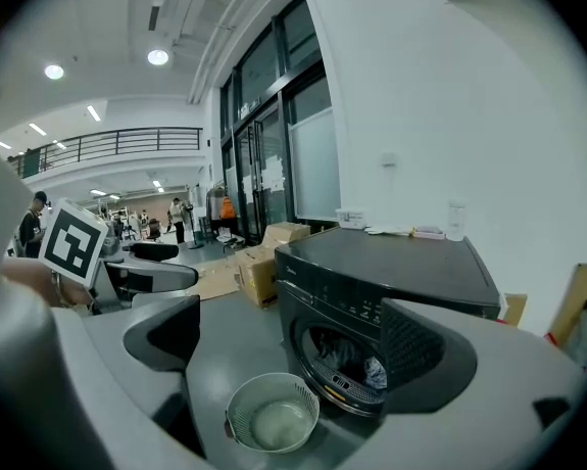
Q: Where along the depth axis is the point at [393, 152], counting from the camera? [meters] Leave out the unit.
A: 0.79
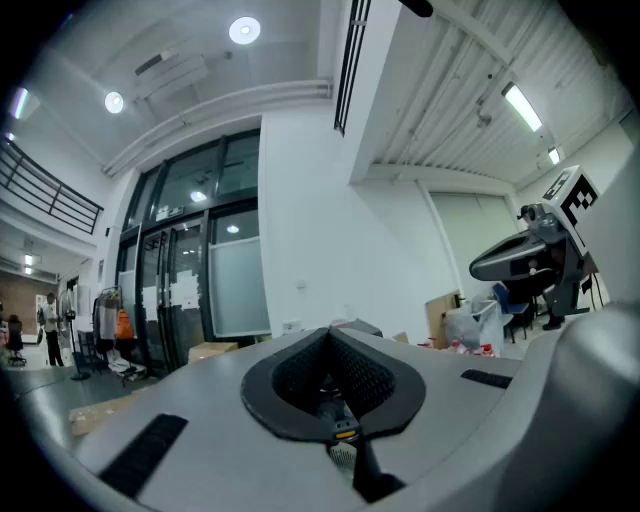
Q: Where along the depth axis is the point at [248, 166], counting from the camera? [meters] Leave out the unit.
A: 2.23
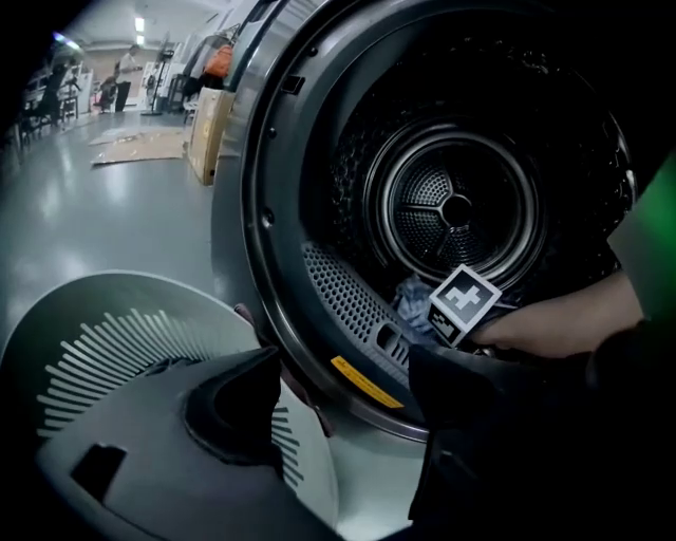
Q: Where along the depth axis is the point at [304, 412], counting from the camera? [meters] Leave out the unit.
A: 0.12
